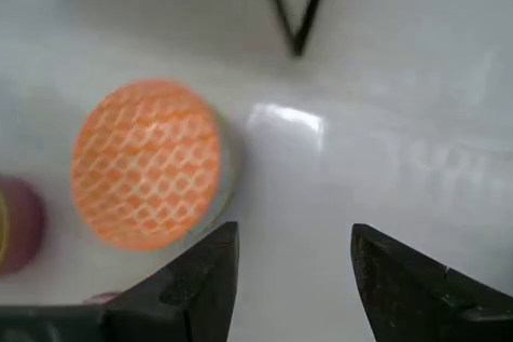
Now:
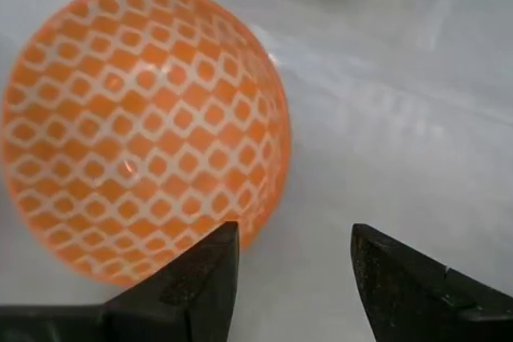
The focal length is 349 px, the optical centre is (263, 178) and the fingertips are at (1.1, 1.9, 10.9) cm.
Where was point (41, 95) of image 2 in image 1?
[95, 143]
